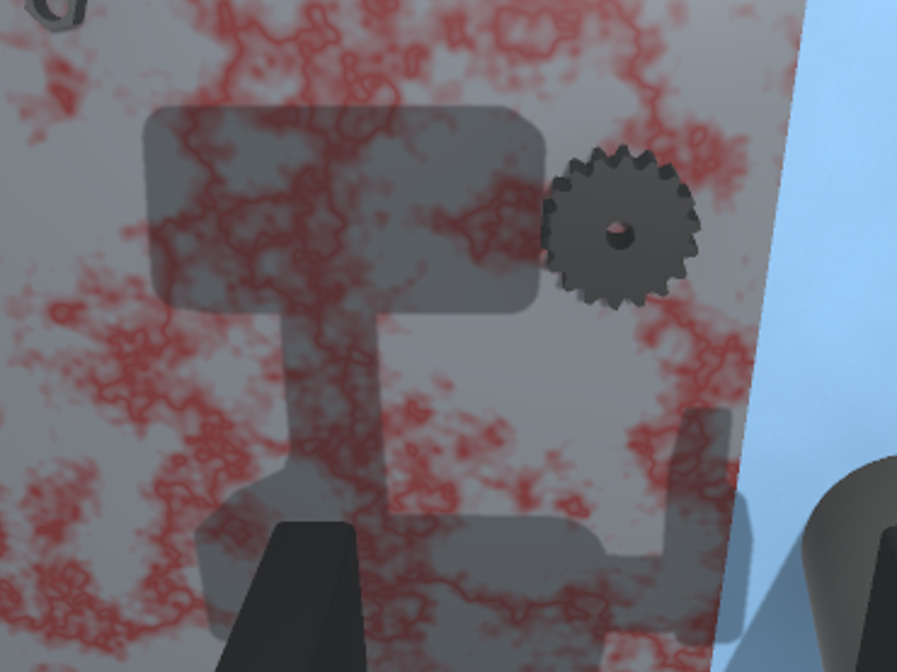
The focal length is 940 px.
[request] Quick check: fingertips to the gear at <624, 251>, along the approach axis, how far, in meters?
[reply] Approximately 0.092 meters.
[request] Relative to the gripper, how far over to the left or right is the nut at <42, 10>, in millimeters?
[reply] I'd say 111 millimeters to the left.
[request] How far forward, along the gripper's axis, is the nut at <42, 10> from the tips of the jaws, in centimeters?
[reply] I'd say 10.3 centimeters.
